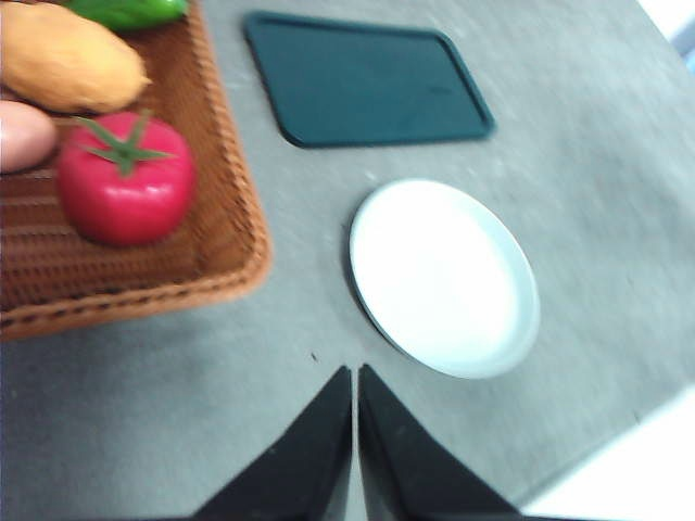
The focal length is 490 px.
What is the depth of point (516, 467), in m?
0.391
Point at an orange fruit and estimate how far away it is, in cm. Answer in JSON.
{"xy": [67, 60], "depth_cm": 31.4}
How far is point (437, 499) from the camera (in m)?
0.070
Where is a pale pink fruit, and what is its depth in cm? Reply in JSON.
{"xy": [23, 131], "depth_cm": 30.1}
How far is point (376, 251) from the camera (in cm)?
42.5
